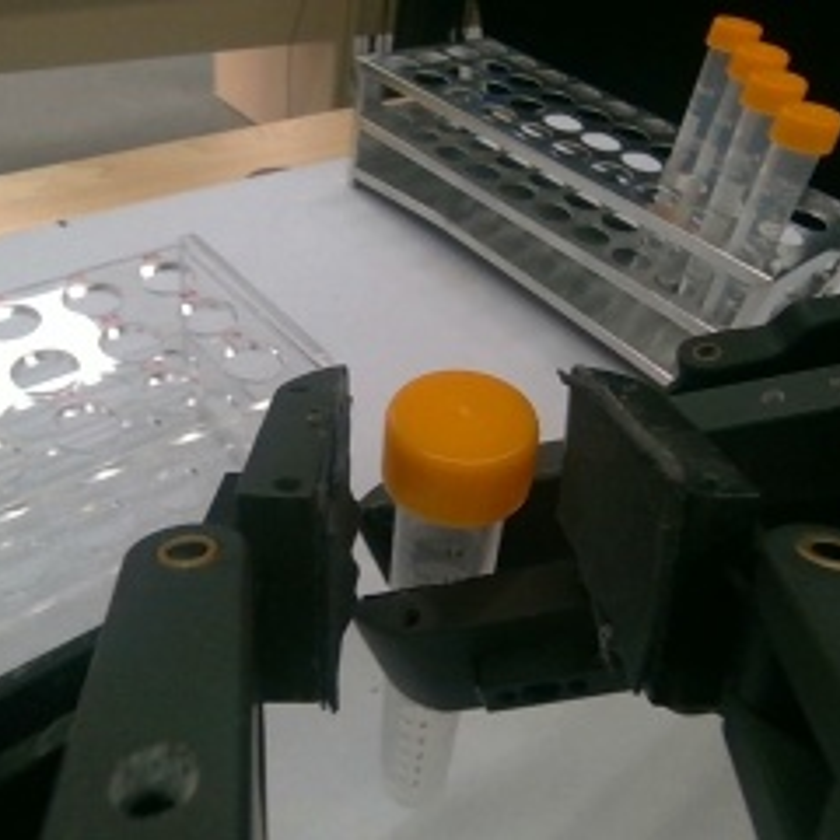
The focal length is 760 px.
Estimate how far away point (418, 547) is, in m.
0.112
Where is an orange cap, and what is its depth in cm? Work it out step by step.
Position in the image: (460, 418)
Endpoints: (387, 442), (534, 455)
Apparent size = √((534 − 387)² + (455 − 442)²) = 148 px
True size ≈ 1.8 cm
Depth = focal length × true size / apparent size = 760 × 1.8 / 148 = 9.2 cm
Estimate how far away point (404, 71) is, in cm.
39.7
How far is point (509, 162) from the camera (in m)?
0.402
